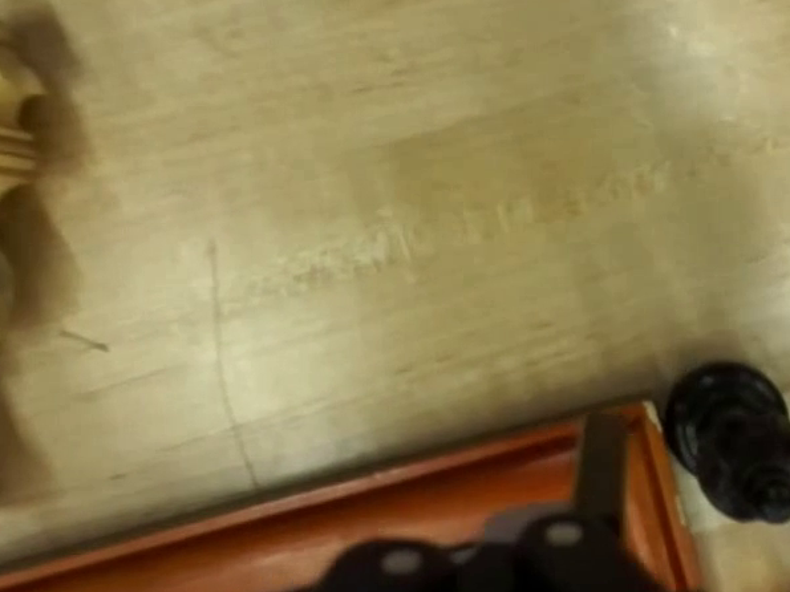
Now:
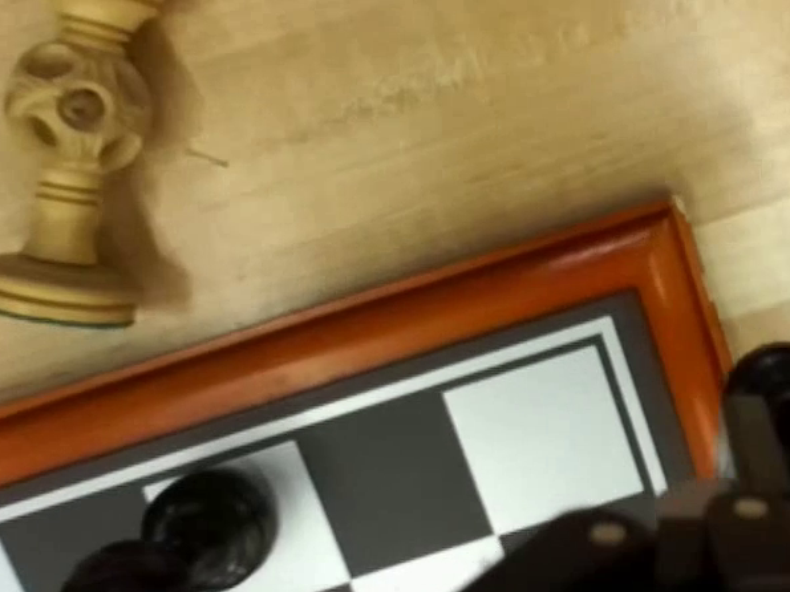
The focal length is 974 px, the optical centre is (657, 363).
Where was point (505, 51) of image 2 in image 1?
[436, 226]
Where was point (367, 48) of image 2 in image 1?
[275, 220]
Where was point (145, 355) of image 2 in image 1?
[7, 563]
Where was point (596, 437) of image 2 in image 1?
out of view
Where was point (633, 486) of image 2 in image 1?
out of view
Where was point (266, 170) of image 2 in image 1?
[153, 355]
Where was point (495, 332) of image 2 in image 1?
hidden
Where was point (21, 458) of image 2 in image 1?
out of view
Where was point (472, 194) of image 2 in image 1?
[393, 387]
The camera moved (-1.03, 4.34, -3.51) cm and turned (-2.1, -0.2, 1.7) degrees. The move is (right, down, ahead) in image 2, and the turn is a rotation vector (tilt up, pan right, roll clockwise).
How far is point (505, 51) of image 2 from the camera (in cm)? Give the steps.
Same point in image 1: (436, 226)
Lens distortion: small
With the camera's turn undone = (436, 226) rotated by (2.1, 0.2, -1.7) degrees = (434, 196)
Shift in y = 196 - 51 = 145 px
Pixels from centre = 196 - 363 = -167 px
Depth = (focal length * move down - pixels from centre * move ahead) / shift = (974 * 4.34 - (-167) * (-3.51)) / 145 = (4227.16 - 586.17) / 145 = 3640.99 / 145 = 25.1 cm
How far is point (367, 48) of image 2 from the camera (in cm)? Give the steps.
Same point in image 1: (275, 220)
Lens distortion: small
With the camera's turn undone = (275, 220) rotated by (2.1, 0.2, -1.7) degrees = (272, 195)
Shift in y = 195 - 48 = 147 px
Pixels from centre = 195 - 363 = -168 px
Depth = (focal length * move down - pixels from centre * move ahead) / shift = (974 * 4.34 - (-168) * (-3.51)) / 147 = (4227.16 - 589.68) / 147 = 3637.48 / 147 = 24.7 cm
